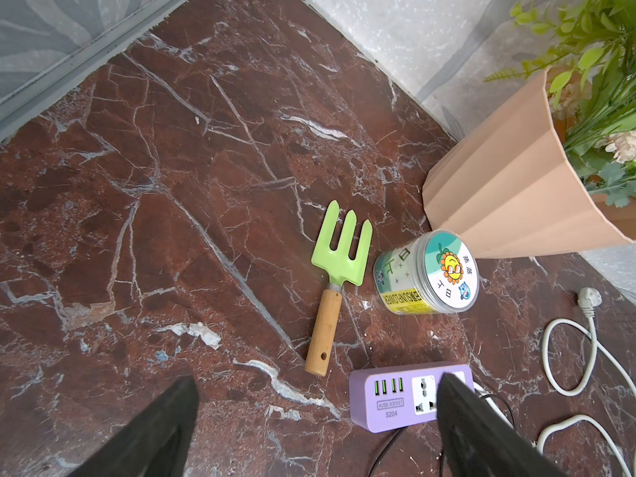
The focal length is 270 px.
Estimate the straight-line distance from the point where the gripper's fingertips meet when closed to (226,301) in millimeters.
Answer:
189

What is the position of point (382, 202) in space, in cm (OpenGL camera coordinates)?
(9.3, 4.9, -38.5)

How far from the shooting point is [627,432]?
0.50 metres

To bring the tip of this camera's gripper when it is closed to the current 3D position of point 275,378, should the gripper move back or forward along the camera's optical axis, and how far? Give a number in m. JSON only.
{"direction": "forward", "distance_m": 0.168}

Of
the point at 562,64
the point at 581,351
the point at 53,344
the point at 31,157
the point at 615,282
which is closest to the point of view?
the point at 53,344

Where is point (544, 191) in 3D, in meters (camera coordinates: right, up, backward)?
(0.221, 0.043, -0.265)

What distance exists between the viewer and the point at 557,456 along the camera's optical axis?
0.41 meters

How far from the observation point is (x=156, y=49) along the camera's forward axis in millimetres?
296

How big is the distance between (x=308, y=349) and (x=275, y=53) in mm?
366

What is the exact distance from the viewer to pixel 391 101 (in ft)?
1.49

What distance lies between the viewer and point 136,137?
26.4 centimetres

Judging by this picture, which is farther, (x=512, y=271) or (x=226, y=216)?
(x=512, y=271)

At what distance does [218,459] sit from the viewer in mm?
228

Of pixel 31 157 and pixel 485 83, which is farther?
pixel 485 83

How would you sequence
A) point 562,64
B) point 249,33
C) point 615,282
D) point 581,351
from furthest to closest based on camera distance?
1. point 615,282
2. point 581,351
3. point 249,33
4. point 562,64

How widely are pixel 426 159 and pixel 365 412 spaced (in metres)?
0.37

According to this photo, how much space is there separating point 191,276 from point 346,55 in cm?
39.8

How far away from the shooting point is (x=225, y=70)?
1.080 feet

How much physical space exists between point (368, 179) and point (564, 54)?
244 millimetres

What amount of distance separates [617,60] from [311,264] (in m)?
0.35

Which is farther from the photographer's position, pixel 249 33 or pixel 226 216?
pixel 249 33

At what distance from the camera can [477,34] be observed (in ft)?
1.36

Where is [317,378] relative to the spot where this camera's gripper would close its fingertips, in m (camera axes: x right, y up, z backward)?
(0.000, -0.087, -0.186)

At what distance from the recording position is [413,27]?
43.5 cm

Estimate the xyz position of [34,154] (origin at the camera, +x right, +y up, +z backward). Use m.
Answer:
(-0.244, 0.068, -0.225)

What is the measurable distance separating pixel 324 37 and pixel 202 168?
29.8 centimetres

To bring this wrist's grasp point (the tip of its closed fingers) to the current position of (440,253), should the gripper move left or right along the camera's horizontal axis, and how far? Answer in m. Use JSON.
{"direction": "right", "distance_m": 0.129}
